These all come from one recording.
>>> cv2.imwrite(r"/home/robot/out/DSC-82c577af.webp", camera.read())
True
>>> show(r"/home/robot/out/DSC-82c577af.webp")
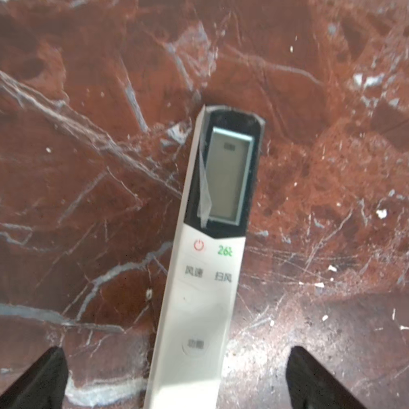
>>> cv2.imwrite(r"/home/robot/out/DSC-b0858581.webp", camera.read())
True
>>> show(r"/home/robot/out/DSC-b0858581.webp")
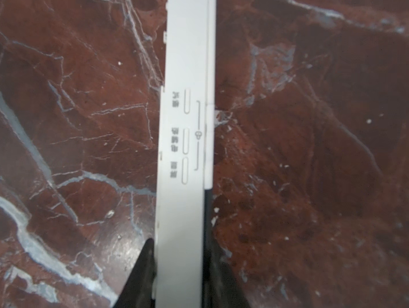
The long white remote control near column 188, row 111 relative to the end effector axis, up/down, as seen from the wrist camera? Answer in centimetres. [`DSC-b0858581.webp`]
I'd say 5.9 cm up.

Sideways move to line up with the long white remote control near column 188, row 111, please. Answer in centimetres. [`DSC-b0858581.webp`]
0.5 cm to the right, roughly.

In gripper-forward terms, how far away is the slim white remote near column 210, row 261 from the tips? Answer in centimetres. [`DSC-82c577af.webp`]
Something like 3.6 cm.

